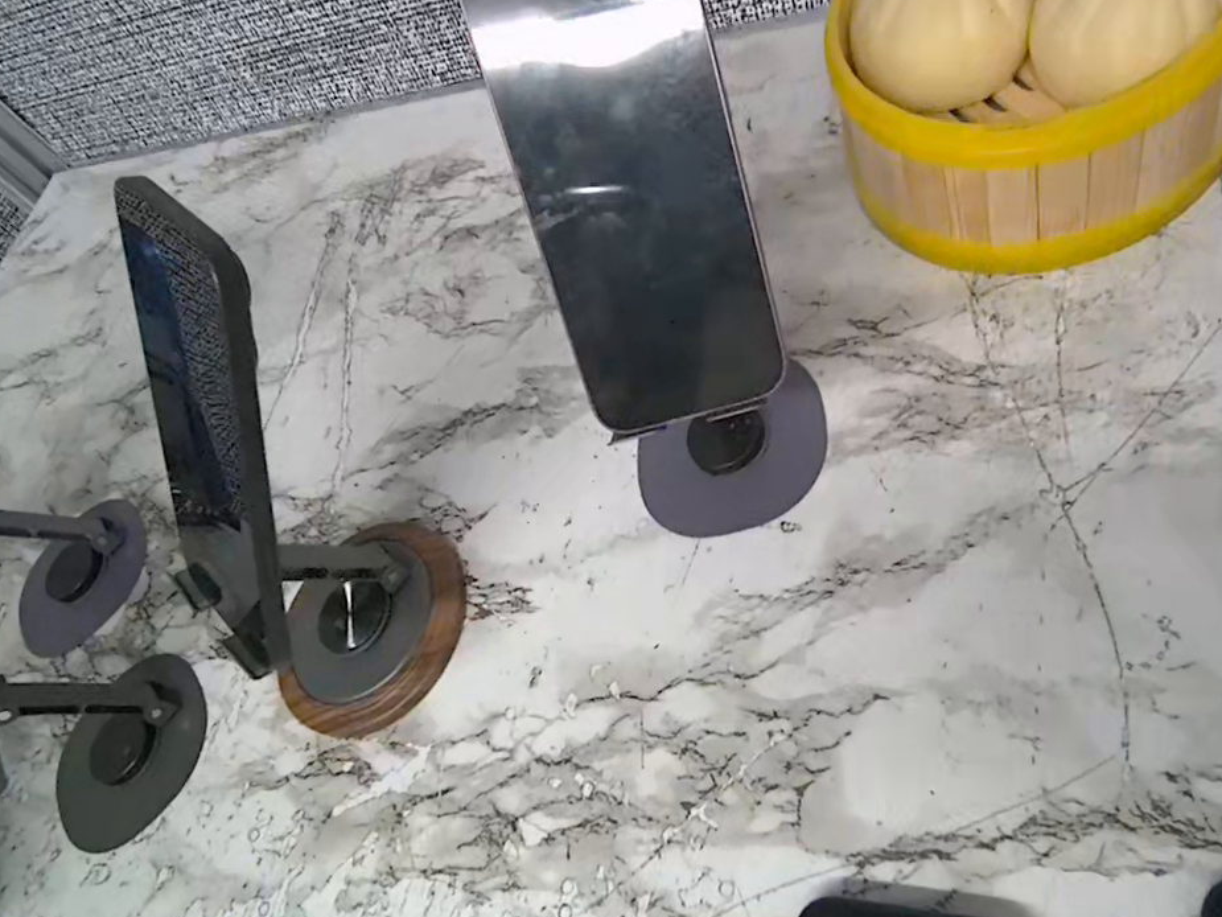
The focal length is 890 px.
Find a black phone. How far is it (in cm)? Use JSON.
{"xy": [188, 276], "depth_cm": 26.2}
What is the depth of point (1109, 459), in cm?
32.1
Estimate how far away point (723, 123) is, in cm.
27.6
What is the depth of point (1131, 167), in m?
0.324
